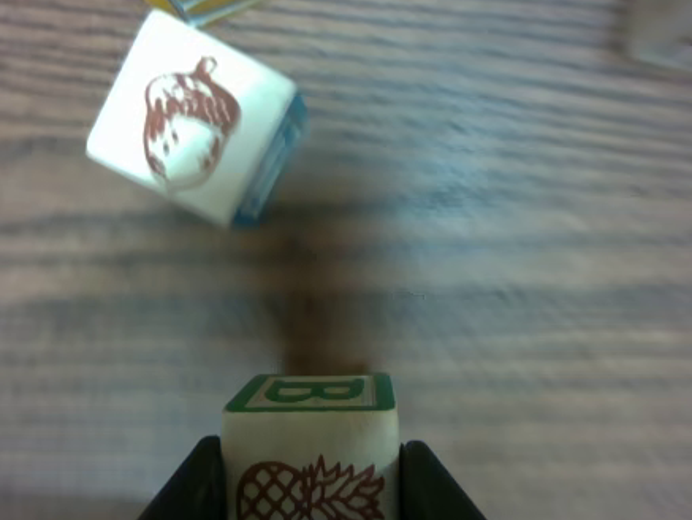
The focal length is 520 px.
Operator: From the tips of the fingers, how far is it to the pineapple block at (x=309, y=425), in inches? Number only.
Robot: 0.7
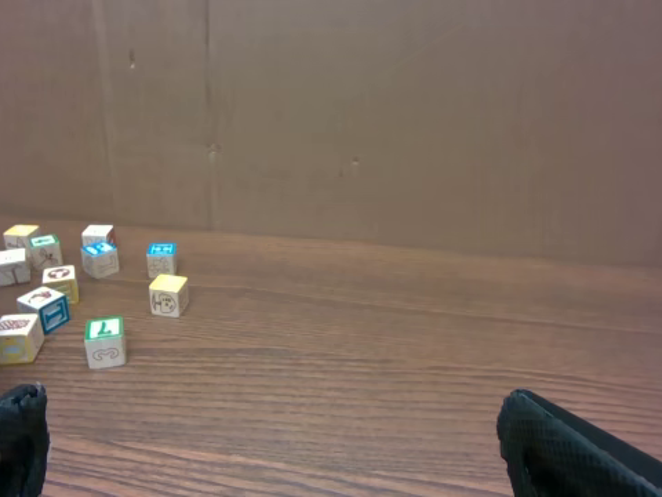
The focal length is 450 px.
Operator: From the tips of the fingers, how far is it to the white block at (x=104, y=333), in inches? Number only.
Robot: 12.4
